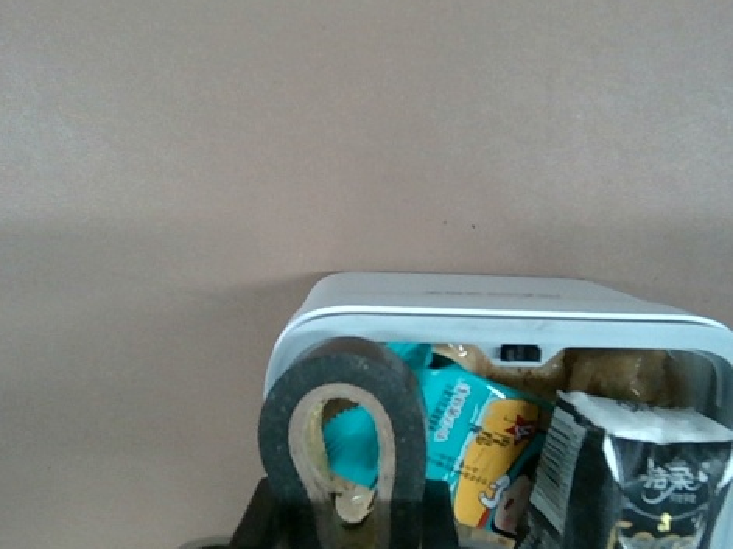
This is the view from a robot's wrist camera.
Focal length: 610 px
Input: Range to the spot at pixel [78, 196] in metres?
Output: 0.281 m
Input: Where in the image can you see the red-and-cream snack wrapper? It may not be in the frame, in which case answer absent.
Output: absent
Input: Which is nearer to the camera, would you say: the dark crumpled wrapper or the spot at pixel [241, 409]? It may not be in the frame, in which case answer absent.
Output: the dark crumpled wrapper
